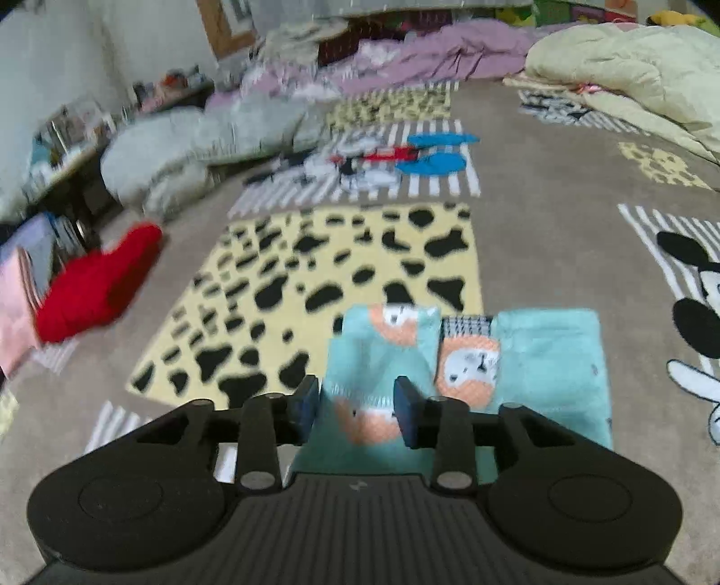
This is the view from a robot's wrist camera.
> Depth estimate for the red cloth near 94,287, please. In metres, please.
It's 0.333 m away.
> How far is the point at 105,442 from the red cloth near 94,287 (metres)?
About 0.219 m apart.
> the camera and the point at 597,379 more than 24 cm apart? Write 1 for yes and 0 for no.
0
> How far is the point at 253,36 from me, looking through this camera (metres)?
1.117 m or so.
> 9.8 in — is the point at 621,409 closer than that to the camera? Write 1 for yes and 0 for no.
1
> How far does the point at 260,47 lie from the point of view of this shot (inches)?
37.8 in or so.
